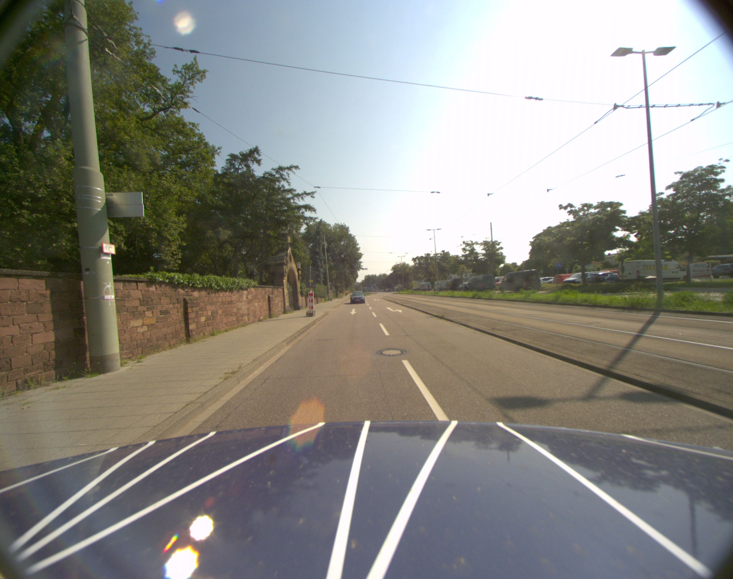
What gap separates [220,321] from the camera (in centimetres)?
998

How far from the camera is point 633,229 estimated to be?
2191 cm

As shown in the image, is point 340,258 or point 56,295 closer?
point 56,295

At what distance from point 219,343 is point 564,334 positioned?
35.1 feet

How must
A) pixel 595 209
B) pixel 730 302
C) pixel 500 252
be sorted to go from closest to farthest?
pixel 730 302 → pixel 595 209 → pixel 500 252

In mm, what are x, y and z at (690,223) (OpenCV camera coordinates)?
(26495, -5657, 21163)

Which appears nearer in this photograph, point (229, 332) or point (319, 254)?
point (229, 332)

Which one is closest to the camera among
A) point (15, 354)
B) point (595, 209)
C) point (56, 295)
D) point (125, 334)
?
point (15, 354)

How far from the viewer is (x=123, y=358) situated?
5.86m

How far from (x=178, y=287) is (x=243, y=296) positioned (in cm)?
446

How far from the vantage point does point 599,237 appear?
22927 mm

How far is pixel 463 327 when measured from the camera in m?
9.87

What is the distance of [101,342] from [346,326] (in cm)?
799

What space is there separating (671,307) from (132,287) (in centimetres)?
1700

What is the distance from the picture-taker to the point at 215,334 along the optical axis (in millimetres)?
9474

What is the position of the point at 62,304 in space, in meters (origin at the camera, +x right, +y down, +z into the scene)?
(-5.66, 0.23, 4.76)

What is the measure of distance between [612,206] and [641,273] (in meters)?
8.03

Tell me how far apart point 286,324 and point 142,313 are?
256 inches

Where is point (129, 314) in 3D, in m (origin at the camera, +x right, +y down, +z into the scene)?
(-5.64, 0.53, 6.08)

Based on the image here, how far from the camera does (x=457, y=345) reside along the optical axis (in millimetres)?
7265

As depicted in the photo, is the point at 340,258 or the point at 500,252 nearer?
the point at 500,252

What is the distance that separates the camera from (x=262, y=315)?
14.1 metres

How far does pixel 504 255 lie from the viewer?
42213mm
